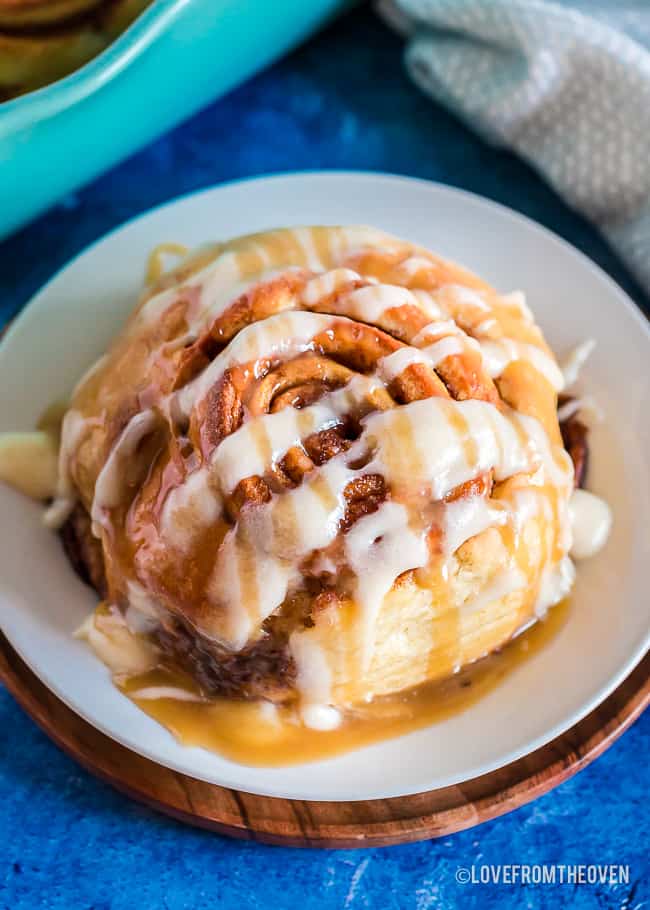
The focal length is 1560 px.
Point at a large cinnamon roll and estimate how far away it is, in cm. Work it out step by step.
Position in the image: (322, 467)
Endpoints: (62, 463), (570, 475)
Span in pixels = √((570 − 62)² + (475 − 463)²) = 508 px
Real span ≈ 11.0 cm
Depth = focal length × real span / span in pixels = 1560 × 11.0 / 508 = 33.8 cm
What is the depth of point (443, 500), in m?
0.329
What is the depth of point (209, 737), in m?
0.340
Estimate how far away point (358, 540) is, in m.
0.325
